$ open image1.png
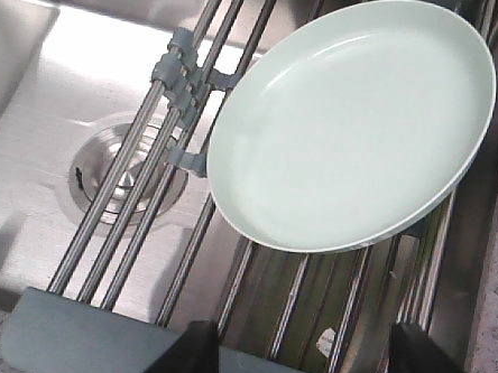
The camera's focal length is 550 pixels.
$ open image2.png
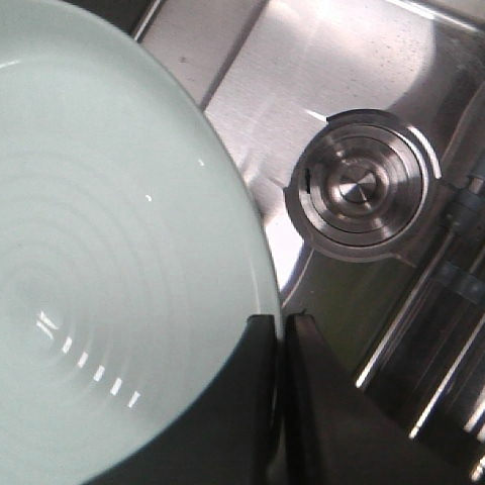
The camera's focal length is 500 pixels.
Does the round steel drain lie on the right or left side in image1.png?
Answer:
Left
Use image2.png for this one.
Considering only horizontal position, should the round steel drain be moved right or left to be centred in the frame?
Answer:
Left
